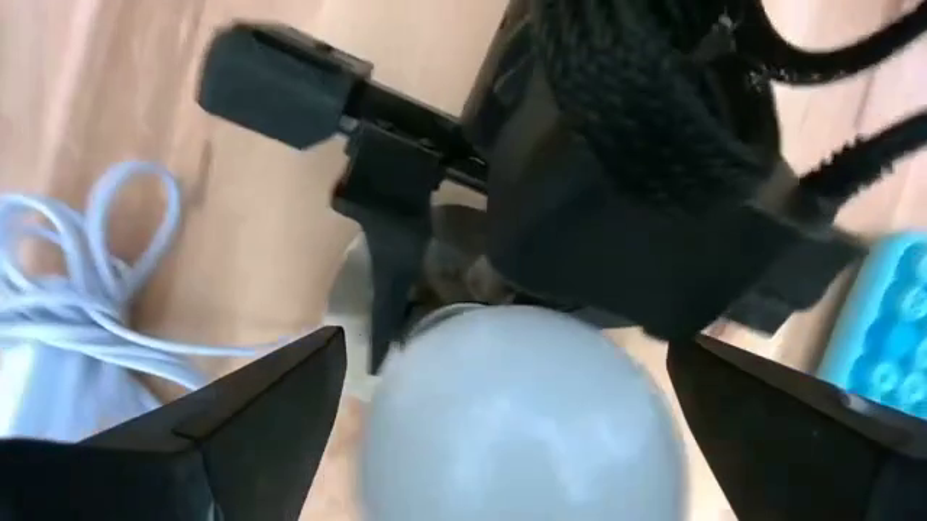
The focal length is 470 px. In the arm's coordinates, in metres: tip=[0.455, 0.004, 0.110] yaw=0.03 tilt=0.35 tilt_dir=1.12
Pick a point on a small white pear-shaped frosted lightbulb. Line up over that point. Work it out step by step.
Small white pear-shaped frosted lightbulb: pixel (519, 429)
Where the gripper would land: (512, 343)
Gap right in the picture ~ -0.007 m
Gap up in the picture ~ -0.008 m
Picture right, in the arm's axes = (cos(yaw), sin(yaw)) = (cos(0.03), sin(0.03)) = (1.000, 0.030)
Picture up, in the arm's axes = (-sin(yaw), cos(yaw)) = (-0.030, 1.000)
Move = gap right * picture right + gap up * picture up = -0.007 * (1.000, 0.030) + (-0.008) * (-0.030, 1.000) = (-0.007, -0.008) m
Goal = tip + move = (0.455, 0.004) + (-0.007, -0.008) = (0.448, -0.004) m
Distance to move = sqrt((-0.007)**2 + (-0.008)**2) = 0.011 m
Lined up before moving (within 0.02 m)? 0.011 < 0.02, so yes
